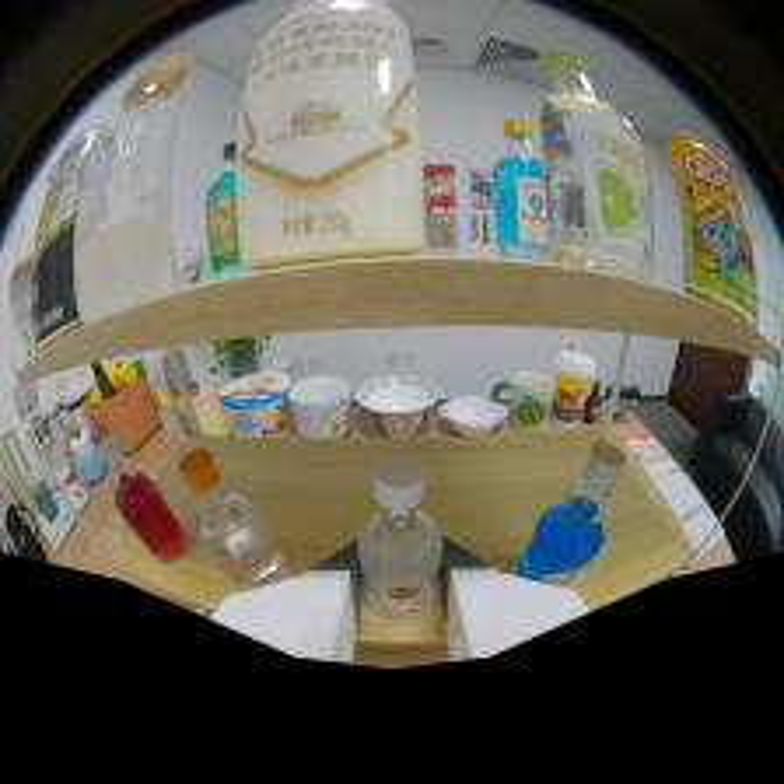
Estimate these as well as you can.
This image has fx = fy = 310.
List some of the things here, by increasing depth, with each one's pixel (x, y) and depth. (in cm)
blue liquid bottle: [568, 533]; 11.3 cm
clear bottle with orange cap: [236, 533]; 12.1 cm
blue liquid bottle: [519, 176]; 12.6 cm
blue liquid bottle: [222, 204]; 14.0 cm
instant noodle cup: [253, 404]; 49.6 cm
instant noodle cup: [575, 372]; 50.7 cm
green and white mug: [526, 397]; 53.3 cm
white patterned bowl: [397, 404]; 56.3 cm
white patterned bowl: [474, 414]; 57.4 cm

